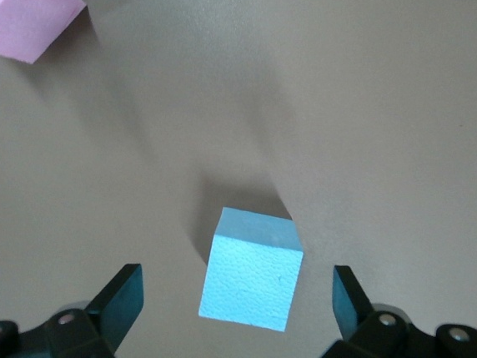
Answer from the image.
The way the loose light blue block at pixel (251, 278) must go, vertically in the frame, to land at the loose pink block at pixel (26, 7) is up.
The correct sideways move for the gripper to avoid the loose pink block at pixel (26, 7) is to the right.
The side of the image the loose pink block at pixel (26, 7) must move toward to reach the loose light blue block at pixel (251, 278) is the right.
